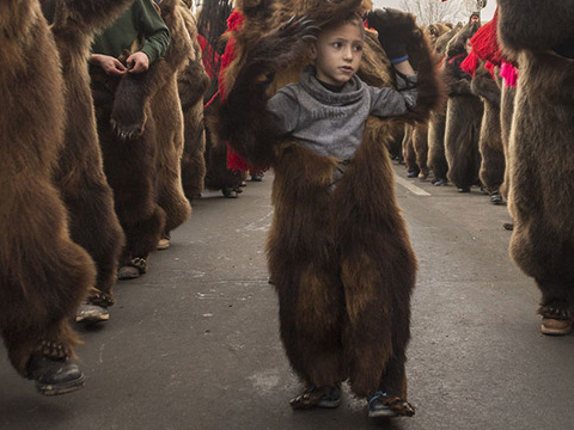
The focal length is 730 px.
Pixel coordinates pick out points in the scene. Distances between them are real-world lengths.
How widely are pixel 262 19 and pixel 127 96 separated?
2.05 metres

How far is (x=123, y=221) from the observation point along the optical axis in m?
5.15

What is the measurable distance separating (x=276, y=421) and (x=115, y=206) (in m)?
2.69

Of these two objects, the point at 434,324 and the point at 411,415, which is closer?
the point at 411,415

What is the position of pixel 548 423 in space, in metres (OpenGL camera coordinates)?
(0.97, -0.78, -2.66)

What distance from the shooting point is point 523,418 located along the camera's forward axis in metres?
2.71

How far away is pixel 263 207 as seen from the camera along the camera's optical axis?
9741 millimetres

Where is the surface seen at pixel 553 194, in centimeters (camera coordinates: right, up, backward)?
(131, 10, -348)

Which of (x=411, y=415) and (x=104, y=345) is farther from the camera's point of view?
(x=104, y=345)

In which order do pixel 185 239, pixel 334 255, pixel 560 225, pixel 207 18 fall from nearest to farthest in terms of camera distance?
pixel 334 255
pixel 560 225
pixel 207 18
pixel 185 239

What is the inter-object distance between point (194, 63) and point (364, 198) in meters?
5.59

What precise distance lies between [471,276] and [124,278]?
2.48 m

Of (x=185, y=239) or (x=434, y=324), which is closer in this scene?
(x=434, y=324)

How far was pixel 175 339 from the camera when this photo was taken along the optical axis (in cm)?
390

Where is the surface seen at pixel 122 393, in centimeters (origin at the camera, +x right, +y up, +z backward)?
(-67, -74, -315)

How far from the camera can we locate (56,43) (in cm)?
394

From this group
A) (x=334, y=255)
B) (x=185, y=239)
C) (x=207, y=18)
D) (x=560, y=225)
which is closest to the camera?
(x=334, y=255)

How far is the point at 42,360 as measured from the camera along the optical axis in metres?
2.97

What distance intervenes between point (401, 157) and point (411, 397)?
730 inches

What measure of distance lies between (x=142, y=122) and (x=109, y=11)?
0.94m

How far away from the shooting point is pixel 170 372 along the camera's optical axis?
3401 mm

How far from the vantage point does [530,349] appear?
11.5ft

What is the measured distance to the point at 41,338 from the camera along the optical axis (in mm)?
2898
